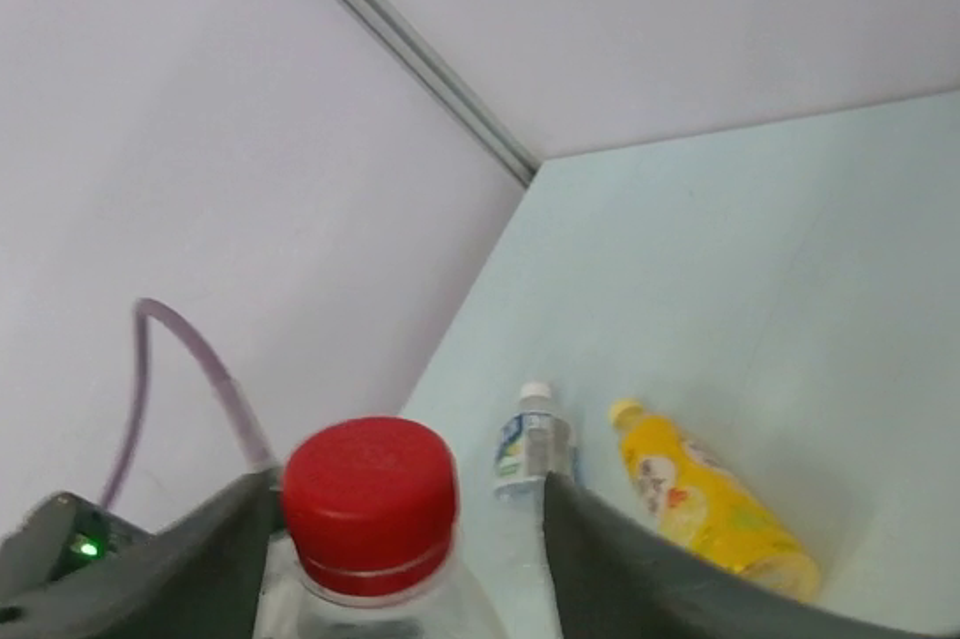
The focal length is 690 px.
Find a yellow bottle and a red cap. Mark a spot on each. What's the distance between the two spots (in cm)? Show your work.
Yellow bottle: at (707, 511), depth ≈ 44.9 cm
Red cap: at (370, 492), depth ≈ 12.6 cm
Difference in the image plane ≈ 20.8 cm
Depth difference = 44.9 − 12.6 = 32.3 cm
Total distance = √(difference in the image plane² + depth difference²) = √(20.8² + 32.3²) = 38.4 cm
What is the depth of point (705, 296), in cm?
62.4
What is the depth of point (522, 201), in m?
0.95
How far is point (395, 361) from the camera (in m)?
0.95
